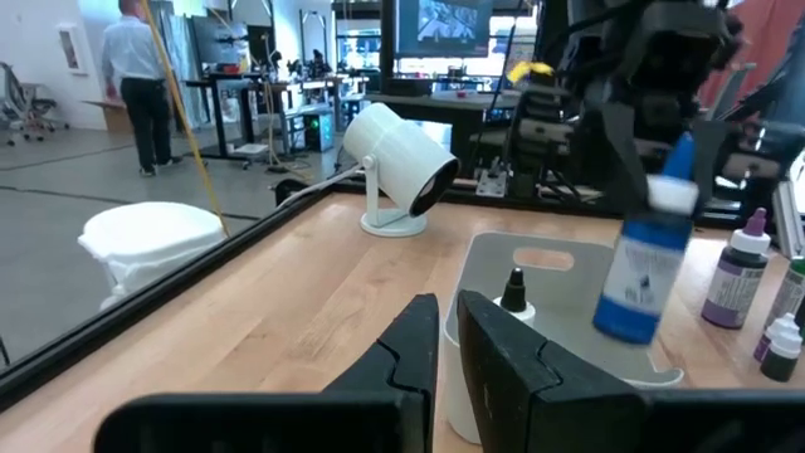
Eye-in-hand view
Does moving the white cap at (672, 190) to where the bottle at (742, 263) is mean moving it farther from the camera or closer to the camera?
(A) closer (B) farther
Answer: B
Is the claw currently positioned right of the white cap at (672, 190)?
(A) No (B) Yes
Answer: A
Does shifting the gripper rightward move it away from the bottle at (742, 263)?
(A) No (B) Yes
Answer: A
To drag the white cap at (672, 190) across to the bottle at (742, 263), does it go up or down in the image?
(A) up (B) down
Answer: B
